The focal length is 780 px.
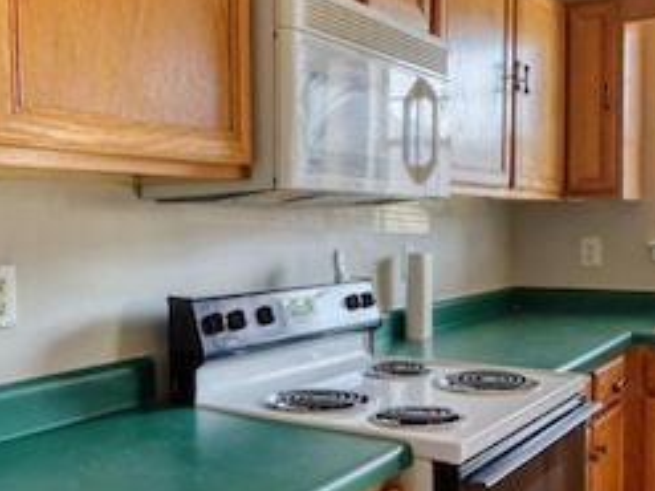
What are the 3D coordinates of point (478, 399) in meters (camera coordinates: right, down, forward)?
(0.32, 0.33, 1.70)

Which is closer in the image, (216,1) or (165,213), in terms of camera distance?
(216,1)

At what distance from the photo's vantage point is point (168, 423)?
1457 mm

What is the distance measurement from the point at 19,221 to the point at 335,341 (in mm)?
911

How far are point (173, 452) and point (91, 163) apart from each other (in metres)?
0.49

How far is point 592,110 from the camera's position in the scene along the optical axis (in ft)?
10.0

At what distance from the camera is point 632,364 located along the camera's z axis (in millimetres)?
2655

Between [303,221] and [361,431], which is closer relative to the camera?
[361,431]

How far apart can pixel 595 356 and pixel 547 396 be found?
621 mm

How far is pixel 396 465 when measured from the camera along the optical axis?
1.28 metres

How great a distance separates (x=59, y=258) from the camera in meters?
1.47

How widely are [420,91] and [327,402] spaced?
0.77 meters

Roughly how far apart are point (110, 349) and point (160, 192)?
34 cm

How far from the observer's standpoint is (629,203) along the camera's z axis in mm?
3258

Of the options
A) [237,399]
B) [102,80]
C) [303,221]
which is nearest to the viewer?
[102,80]

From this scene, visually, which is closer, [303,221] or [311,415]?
[311,415]

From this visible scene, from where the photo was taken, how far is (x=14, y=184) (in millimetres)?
1380

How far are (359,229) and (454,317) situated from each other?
694 millimetres

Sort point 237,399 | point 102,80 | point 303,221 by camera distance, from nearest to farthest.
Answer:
point 102,80 < point 237,399 < point 303,221

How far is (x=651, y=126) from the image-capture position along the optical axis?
3.23m

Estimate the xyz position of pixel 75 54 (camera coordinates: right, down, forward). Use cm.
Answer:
(-36, -27, 109)

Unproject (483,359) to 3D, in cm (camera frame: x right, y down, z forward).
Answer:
(43, 32, 220)

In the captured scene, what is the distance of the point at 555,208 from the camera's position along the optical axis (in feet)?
11.2
